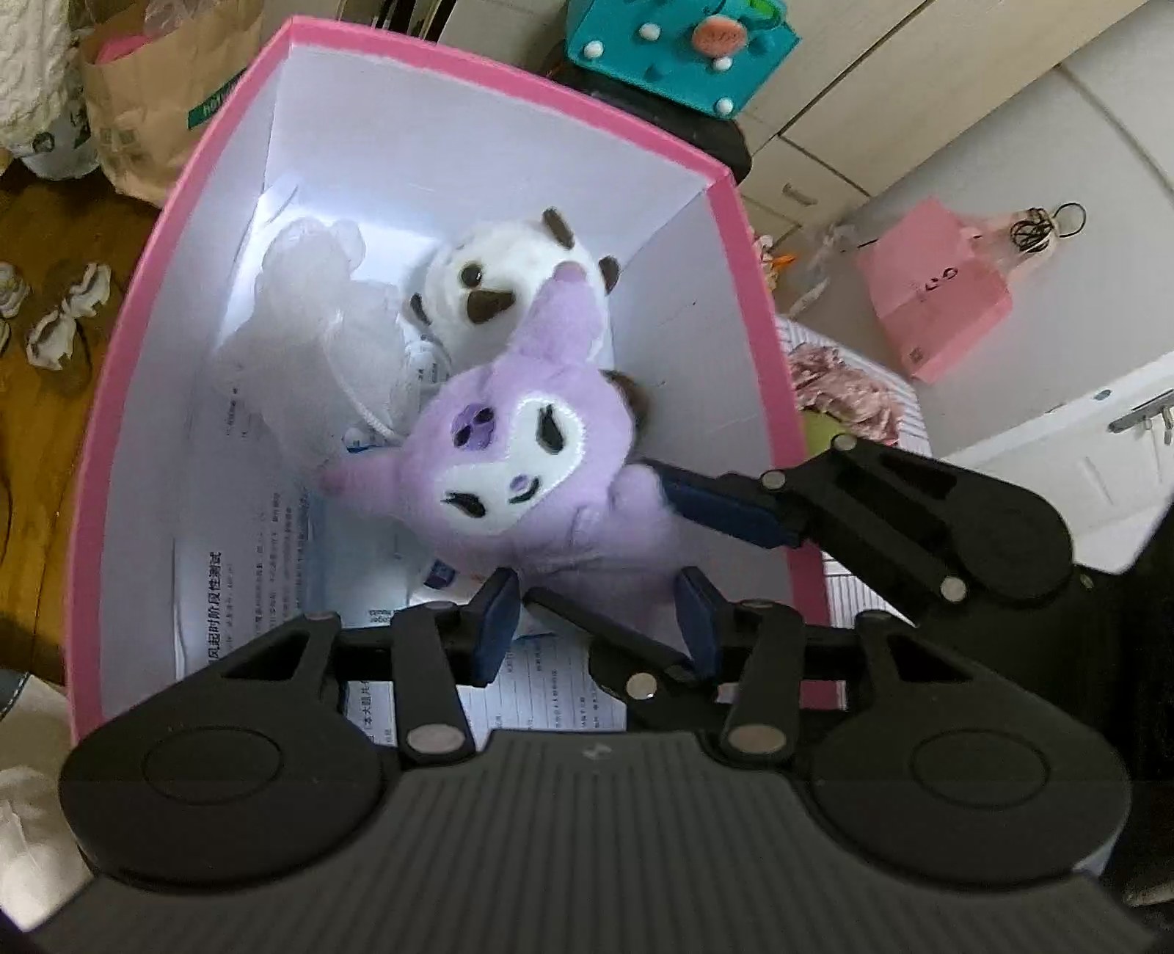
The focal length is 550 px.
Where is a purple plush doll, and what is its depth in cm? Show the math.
Position in the image: (515, 472)
Opposite edges: (451, 379), (654, 610)
Size in the image = sqrt((654 - 451)^2 + (610 - 379)^2) = 308 px
Actual size: about 8.7 cm
Depth = focal length * actual size / size in the image = 550 * 8.7 / 308 = 15.5 cm
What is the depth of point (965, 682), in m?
0.060
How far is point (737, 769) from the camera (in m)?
0.054
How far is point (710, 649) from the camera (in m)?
0.104
